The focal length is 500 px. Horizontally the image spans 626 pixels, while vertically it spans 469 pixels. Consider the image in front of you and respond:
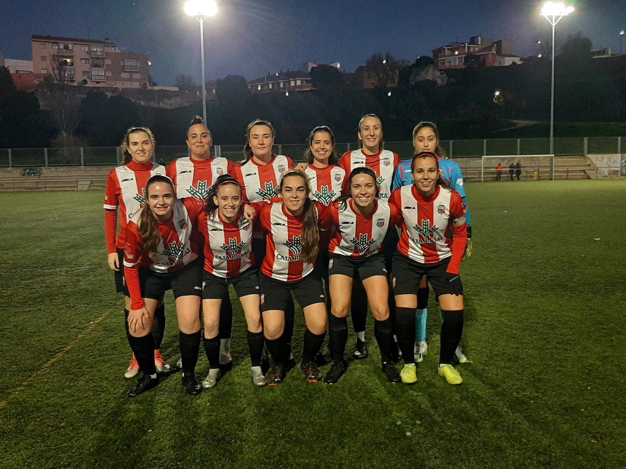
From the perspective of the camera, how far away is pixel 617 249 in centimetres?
782

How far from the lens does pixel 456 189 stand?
13.3 feet

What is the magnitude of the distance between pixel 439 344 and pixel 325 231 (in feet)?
4.85

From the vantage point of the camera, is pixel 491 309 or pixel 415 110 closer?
pixel 491 309

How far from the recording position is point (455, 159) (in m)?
29.1

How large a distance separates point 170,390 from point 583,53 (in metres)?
76.8

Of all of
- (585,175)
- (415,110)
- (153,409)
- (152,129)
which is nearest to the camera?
(153,409)

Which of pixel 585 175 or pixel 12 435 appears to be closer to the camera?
pixel 12 435

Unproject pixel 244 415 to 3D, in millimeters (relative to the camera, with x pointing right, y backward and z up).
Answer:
(-426, -3118, -1125)

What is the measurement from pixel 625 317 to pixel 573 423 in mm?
2339

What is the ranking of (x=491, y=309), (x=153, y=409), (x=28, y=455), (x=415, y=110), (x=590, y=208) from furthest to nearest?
(x=415, y=110)
(x=590, y=208)
(x=491, y=309)
(x=153, y=409)
(x=28, y=455)

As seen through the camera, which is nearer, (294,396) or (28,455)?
(28,455)

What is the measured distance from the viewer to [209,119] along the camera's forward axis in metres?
50.2

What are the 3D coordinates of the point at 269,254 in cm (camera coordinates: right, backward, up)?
(-33, -377, -15)

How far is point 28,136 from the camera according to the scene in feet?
145

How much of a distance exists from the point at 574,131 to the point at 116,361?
166 ft

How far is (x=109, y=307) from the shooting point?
5.50 meters

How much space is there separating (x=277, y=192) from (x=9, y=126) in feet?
163

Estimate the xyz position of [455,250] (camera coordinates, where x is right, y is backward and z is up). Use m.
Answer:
(1.06, -3.67, -0.12)

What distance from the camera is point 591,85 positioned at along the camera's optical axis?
56.7 m

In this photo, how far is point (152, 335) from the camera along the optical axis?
3.55 m

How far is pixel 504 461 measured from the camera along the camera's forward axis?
2585mm

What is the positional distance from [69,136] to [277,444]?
48129 mm
